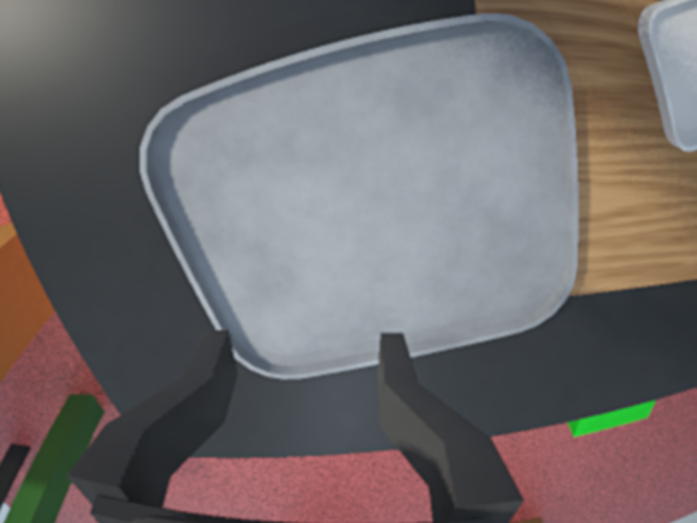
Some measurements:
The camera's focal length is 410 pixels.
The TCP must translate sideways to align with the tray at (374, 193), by 0.030 m right.
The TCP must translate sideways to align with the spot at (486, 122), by 0.098 m right.
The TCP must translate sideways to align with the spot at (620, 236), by 0.230 m right.
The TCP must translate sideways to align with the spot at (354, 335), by 0.018 m right.
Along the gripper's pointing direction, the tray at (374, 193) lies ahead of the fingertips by 0.158 m.
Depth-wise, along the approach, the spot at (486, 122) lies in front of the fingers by 0.159 m.
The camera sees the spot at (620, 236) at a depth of 0.279 m.
